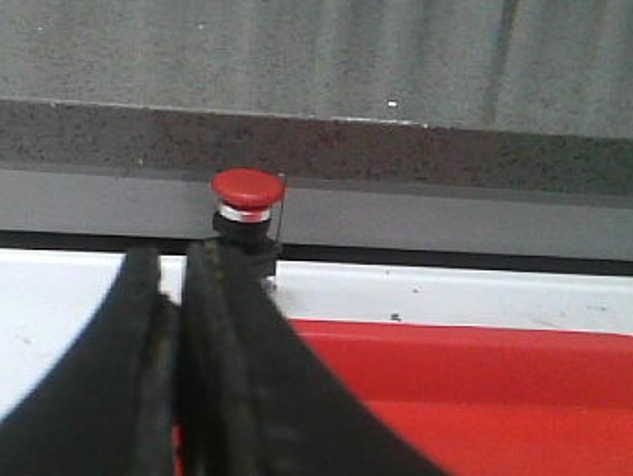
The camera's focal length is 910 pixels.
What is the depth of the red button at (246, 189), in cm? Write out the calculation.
Actual size ≈ 3.7 cm
Endpoints: (213, 189), (284, 189)
Size in the image = 284 − 213 = 71 px
Depth = focal length × actual size / size in the image = 910 × 3.7 / 71 = 47.4 cm
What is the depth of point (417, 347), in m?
0.431
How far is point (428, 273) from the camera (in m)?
0.562
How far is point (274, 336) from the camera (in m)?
0.096
